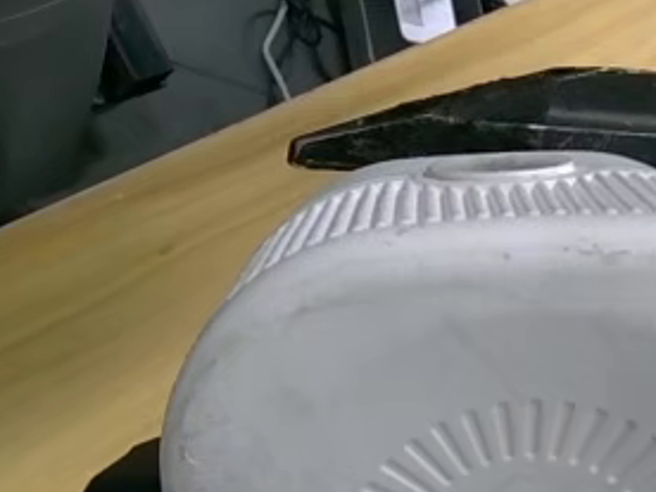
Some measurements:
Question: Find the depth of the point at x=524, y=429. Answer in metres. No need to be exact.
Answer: 0.07m

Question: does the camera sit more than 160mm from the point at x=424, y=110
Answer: Nope

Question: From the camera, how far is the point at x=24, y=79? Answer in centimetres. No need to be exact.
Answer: 47cm

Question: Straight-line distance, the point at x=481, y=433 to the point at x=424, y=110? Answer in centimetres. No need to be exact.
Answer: 7cm

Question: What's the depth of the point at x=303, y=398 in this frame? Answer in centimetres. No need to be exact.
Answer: 7cm

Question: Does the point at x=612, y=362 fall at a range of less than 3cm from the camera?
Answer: Nope

